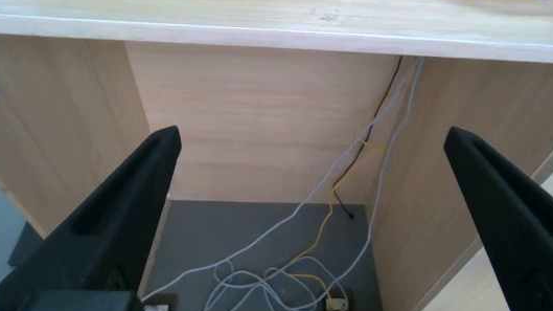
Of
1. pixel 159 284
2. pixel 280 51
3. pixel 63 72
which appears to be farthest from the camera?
pixel 159 284

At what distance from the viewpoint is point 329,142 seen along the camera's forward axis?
3.709 feet

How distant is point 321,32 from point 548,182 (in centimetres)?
41.4

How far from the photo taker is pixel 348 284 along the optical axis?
1.179 m

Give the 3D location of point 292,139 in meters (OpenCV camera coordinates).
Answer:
(0.054, -0.050, 1.122)

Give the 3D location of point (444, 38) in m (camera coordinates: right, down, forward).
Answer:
(0.143, -0.099, 0.289)

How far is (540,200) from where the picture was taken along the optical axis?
0.312 feet

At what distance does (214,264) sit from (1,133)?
0.820 m

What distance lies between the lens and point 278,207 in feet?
4.440

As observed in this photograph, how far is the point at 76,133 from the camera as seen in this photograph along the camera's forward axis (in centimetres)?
70.6

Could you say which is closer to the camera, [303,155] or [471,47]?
[471,47]

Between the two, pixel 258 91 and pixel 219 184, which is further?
pixel 219 184

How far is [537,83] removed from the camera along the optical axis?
0.497 m

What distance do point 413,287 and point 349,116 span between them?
49.9 cm

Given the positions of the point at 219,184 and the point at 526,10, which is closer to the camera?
the point at 526,10

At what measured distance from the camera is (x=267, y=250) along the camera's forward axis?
1248 mm

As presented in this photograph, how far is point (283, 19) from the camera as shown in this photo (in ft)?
0.980

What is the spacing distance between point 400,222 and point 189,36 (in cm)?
87.6

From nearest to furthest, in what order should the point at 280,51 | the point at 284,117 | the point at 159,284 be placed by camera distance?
the point at 280,51 < the point at 284,117 < the point at 159,284

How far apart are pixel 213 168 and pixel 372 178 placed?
0.564 metres

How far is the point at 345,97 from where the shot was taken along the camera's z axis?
0.994 meters

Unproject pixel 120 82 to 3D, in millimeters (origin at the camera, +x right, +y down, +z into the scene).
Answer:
(-386, -183, 892)

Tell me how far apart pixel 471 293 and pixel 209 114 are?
2.678 ft
